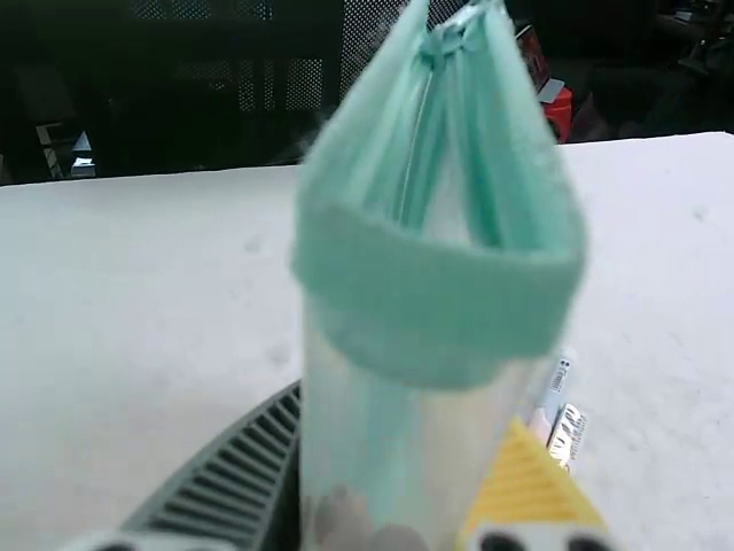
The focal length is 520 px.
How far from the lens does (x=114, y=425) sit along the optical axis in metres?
0.265

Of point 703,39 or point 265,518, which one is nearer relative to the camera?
point 265,518

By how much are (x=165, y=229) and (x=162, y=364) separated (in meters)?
0.135

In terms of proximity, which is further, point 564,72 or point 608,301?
point 564,72

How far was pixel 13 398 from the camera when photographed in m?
0.271

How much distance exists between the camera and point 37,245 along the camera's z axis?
1.203 feet

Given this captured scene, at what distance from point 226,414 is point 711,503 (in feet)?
0.835

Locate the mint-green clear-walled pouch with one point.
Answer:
[430,299]

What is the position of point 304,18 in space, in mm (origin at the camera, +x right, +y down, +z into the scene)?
(-62, -253, 511)

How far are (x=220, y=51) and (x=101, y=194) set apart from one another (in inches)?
7.91

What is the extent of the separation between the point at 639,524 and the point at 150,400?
0.255m

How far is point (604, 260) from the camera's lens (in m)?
0.423

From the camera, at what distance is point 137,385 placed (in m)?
0.285

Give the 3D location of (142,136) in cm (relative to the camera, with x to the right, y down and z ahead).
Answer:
(-25.5, -15.9, 58.8)

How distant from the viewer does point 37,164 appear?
1348mm

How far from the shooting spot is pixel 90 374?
28.8 cm

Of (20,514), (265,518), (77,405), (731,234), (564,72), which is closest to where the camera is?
(265,518)

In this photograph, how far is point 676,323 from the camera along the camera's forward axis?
14.57 inches
